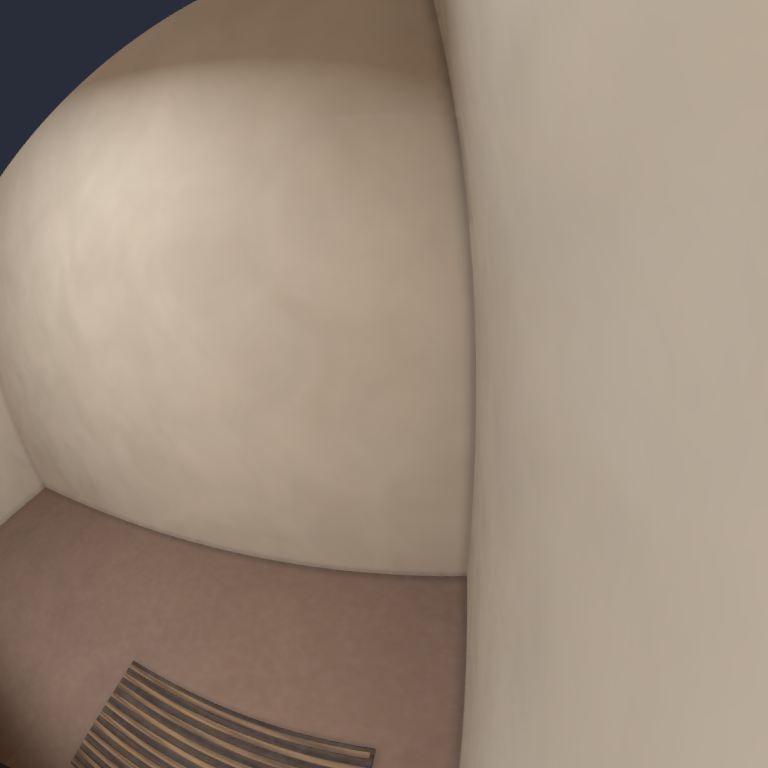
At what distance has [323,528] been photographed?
49.28 inches

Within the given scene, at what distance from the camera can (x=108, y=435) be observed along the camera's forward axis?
1332 millimetres

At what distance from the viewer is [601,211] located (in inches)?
4.69

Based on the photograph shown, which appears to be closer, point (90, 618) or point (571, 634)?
point (571, 634)

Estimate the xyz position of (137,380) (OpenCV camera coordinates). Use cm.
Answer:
(-100.6, -1.4, 115.2)

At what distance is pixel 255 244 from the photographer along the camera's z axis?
0.882 meters

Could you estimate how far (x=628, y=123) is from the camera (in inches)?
3.00

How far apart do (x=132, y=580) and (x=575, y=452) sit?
6.425 ft

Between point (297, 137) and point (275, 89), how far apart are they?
19.4 cm

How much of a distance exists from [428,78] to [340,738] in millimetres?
1890

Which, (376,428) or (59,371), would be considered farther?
(59,371)

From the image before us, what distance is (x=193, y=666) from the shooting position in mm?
840

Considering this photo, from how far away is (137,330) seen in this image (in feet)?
3.488

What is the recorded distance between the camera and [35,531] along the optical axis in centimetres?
137.1

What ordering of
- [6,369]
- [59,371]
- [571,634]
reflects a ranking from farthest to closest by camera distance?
1. [6,369]
2. [59,371]
3. [571,634]

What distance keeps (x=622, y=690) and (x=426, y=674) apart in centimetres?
114.9

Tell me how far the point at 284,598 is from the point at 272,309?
1.143 metres

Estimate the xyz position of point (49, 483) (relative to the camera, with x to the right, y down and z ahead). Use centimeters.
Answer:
(-281.8, 83.8, 182.0)

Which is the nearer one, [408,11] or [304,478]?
[408,11]

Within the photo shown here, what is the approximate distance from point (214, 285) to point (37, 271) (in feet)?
4.314

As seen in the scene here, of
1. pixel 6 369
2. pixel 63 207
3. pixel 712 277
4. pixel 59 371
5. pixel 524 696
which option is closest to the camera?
pixel 712 277

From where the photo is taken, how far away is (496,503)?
51.8 centimetres

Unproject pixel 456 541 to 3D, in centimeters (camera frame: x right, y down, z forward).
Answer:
(27.0, 58.8, 117.0)
